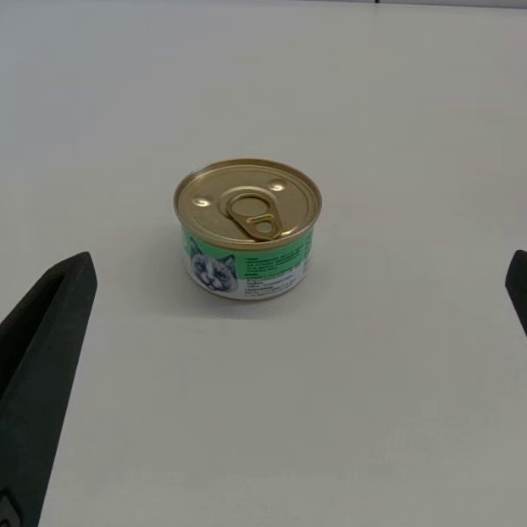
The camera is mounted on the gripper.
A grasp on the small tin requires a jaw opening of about 0.054 metres.
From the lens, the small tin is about 0.246 metres away.
